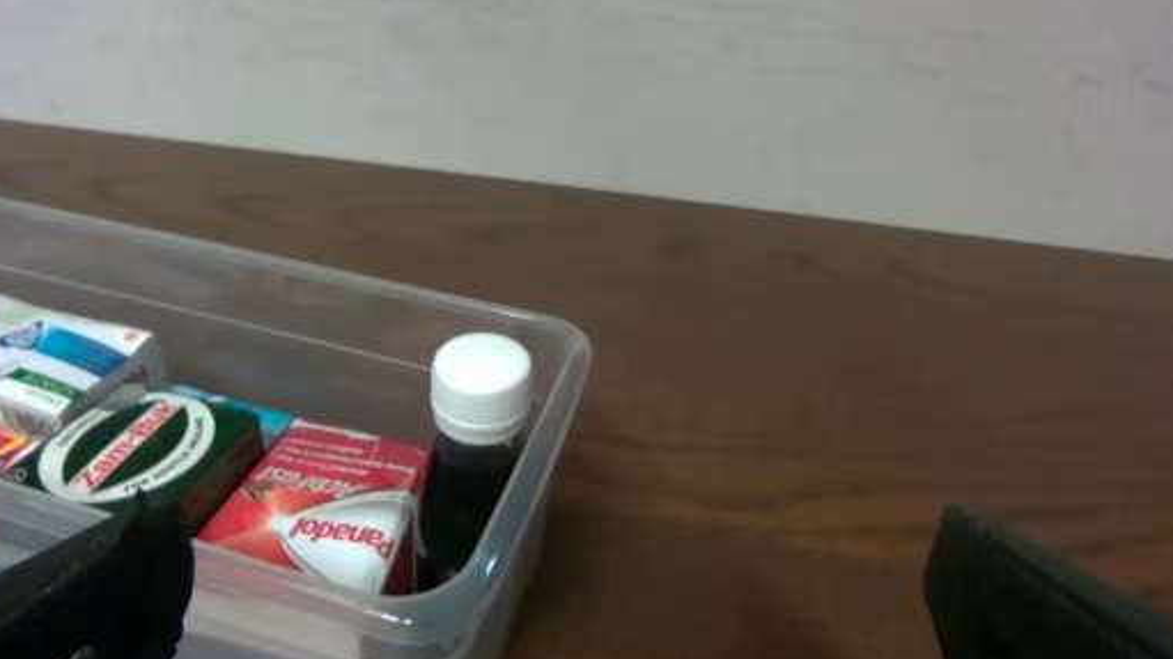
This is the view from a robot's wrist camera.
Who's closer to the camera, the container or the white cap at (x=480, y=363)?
Going with the white cap.
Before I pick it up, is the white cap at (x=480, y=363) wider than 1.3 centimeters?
yes
